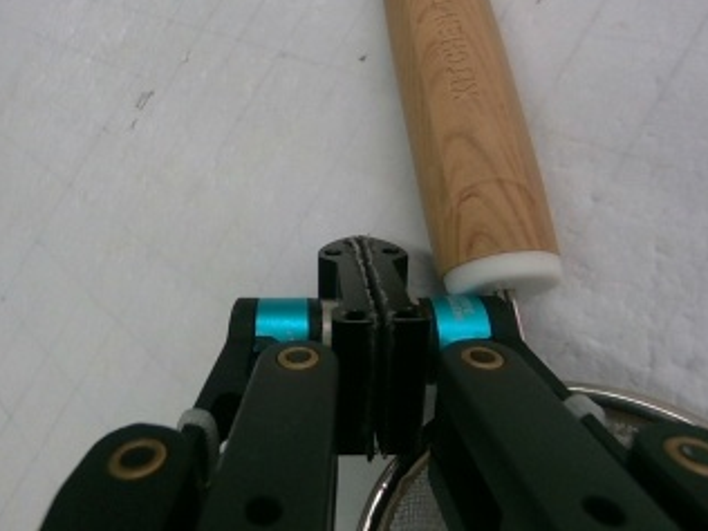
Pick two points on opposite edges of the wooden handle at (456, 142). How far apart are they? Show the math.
Physical size ≈ 2.2 cm
Opposite edges: (413, 152), (527, 127)
Apparent size = √((527 - 413)² + (152 - 127)²) = 117 px
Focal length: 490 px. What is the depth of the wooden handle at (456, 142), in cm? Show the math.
Distance = focal length × physical size / apparent size = 490 × 2.2 / 117 = 9.2 cm
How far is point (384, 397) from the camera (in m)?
0.077
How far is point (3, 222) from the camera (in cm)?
19.1
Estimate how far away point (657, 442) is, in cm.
5.4
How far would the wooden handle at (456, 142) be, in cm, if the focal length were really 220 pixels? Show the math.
Distance = focal length × physical size / apparent size = 220 × 2.2 / 117 = 4.1 cm
